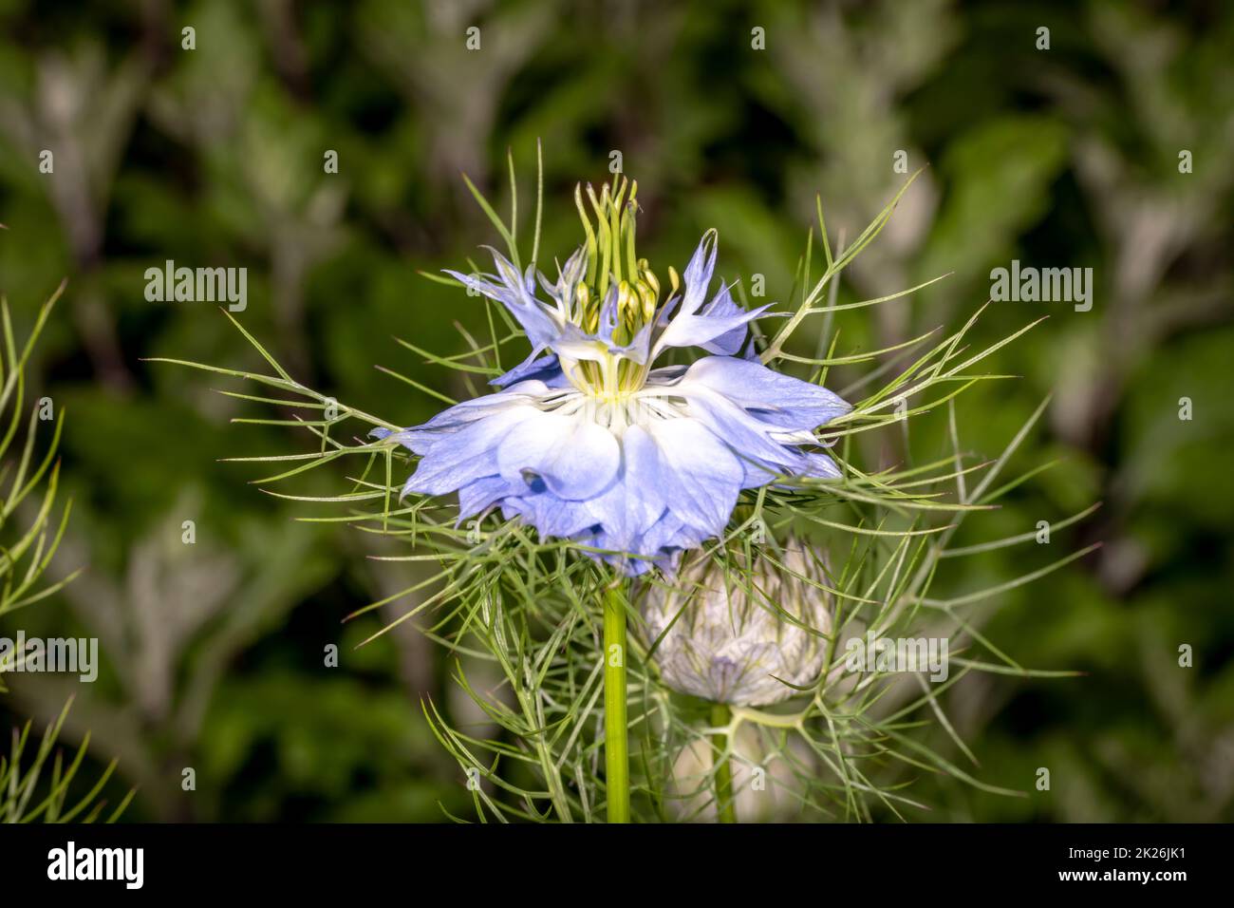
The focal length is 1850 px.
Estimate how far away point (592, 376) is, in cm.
17.2
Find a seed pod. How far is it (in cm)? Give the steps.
Position in the image: (740, 629)
Edges: (649, 641), (830, 614)
Span in pixels = √((830 − 649)² + (641 − 614)²) = 183 px
Physical span ≈ 1.8 cm
Distance = focal length × physical span ÷ span in pixels = 1850 × 1.8 ÷ 183 = 18.2 cm
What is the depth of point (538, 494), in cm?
15.7
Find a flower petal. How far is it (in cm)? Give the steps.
Position in the image: (768, 391)
Edges: (690, 367), (847, 411)
Span in pixels = √((847 − 690)² + (411 − 367)²) = 163 px
Physical span ≈ 1.5 cm
Distance = focal length × physical span ÷ span in pixels = 1850 × 1.5 ÷ 163 = 17.0 cm
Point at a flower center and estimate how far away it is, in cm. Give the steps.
Position in the image: (613, 267)
Edges: (606, 183), (620, 344)
Span in pixels = √((620 − 606)² + (344 − 183)²) = 162 px
Physical span ≈ 1.5 cm
Distance = focal length × physical span ÷ span in pixels = 1850 × 1.5 ÷ 162 = 17.1 cm
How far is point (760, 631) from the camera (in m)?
0.18
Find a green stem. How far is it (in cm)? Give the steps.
Position in the image: (615, 707)
Edges: (615, 586), (617, 821)
Span in pixels = √((617 − 615)² + (821 − 586)²) = 235 px
Physical span ≈ 2.0 cm
Distance = focal length × physical span ÷ span in pixels = 1850 × 2.0 ÷ 235 = 15.7 cm
